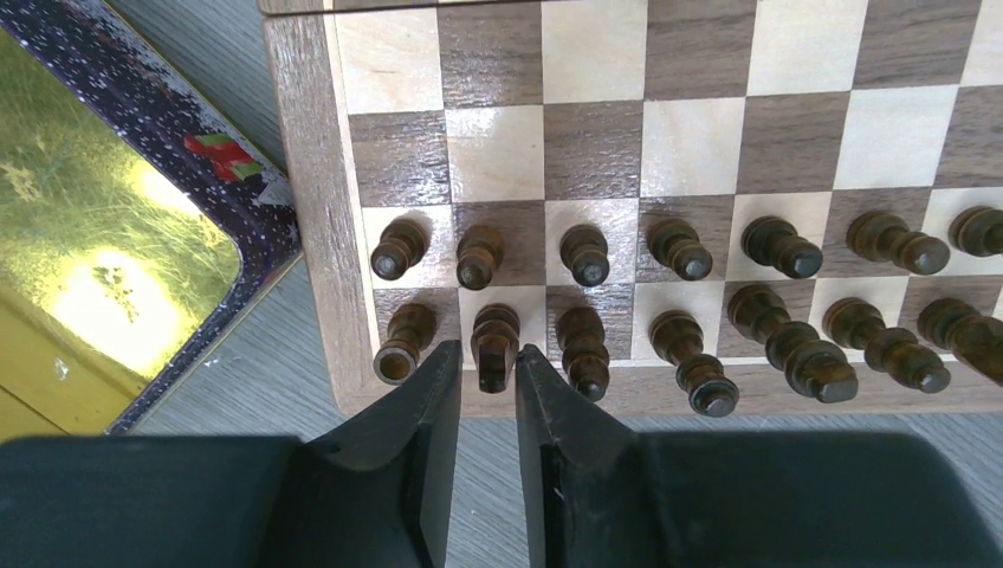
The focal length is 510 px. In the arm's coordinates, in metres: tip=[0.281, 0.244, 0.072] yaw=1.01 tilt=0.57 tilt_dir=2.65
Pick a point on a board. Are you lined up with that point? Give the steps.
Board: at (528, 117)
Going straight down, the gripper lands at: (484, 352)
Offset right in the picture ≈ 0.012 m
Offset up in the picture ≈ 0.065 m
Picture right, in the arm's axes = (cos(yaw), sin(yaw)) = (cos(1.01), sin(1.01)) = (0.532, 0.847)
Picture up, in the arm's axes = (-sin(yaw), cos(yaw)) = (-0.847, 0.532)
Move = offset right × picture right + offset up × picture up = 0.012 × (0.532, 0.847) + 0.065 × (-0.847, 0.532) = (-0.049, 0.045) m
New position = tip + move = (0.281, 0.244) + (-0.049, 0.045) = (0.232, 0.289) m
Length of the move = √((-0.049)² + 0.045²) = 0.067 m
Lined up (within 0.02 m)? 0.067 ≥ 0.02, so no
